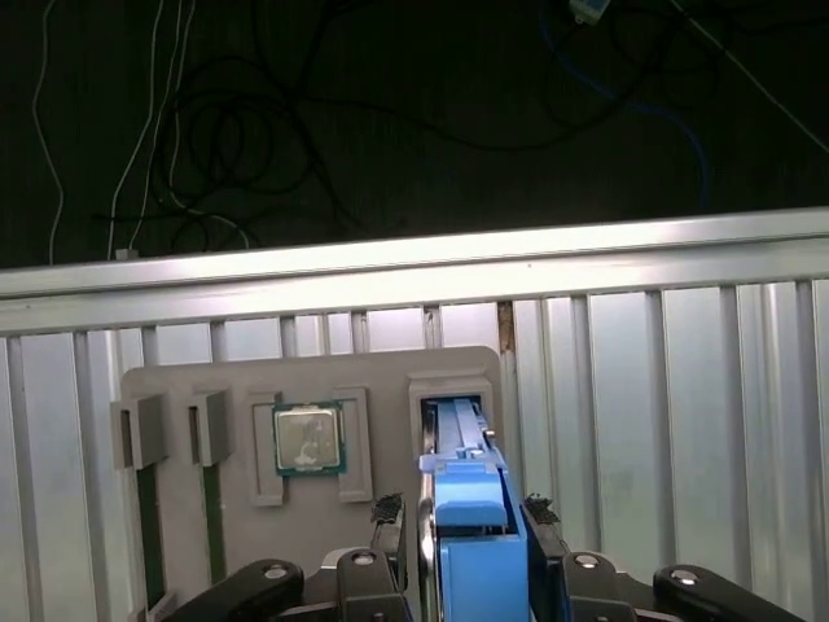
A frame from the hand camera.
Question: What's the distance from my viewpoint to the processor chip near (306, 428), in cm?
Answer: The depth is 26.2 cm.

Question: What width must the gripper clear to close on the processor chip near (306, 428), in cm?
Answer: Around 3.4 cm across.

